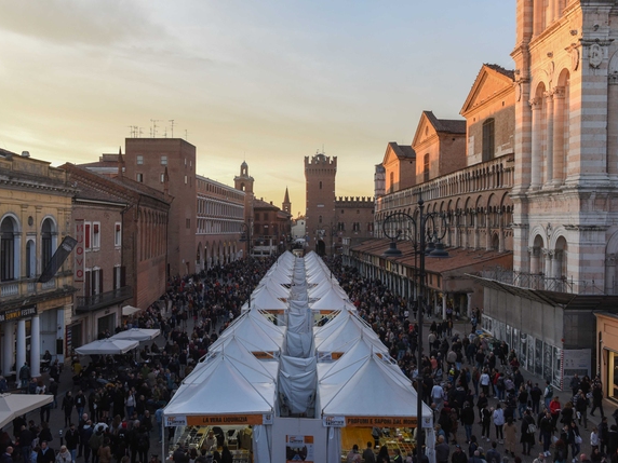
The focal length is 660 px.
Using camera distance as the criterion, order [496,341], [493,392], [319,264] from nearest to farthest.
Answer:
[493,392] < [496,341] < [319,264]

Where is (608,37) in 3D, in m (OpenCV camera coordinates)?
(10.12, -6.57, 22.54)

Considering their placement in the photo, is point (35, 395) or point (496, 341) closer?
point (35, 395)

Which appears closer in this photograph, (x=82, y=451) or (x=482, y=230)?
(x=82, y=451)

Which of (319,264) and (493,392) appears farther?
(319,264)

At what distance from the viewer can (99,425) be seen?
1525 cm

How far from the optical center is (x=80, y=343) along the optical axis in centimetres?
3020

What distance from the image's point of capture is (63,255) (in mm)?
25456

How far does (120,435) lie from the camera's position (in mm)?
14937

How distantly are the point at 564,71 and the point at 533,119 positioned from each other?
3026 millimetres

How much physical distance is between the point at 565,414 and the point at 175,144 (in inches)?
2126

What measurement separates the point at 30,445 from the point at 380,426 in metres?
7.80

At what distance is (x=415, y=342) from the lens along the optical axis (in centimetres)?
2707

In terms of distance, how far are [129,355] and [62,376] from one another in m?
2.56

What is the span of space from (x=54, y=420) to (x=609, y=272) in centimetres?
1878

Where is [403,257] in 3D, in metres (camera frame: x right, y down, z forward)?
(7.18, 1.97, 50.55)

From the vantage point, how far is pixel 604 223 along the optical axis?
2287 cm

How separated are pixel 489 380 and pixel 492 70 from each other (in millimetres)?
30126

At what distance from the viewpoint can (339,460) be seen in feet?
46.3

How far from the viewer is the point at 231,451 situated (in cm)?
1507

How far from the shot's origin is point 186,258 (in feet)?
221

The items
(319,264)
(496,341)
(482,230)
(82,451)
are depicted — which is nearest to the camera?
(82,451)

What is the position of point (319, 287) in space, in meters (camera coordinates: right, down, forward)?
(0.54, 2.98, 35.16)
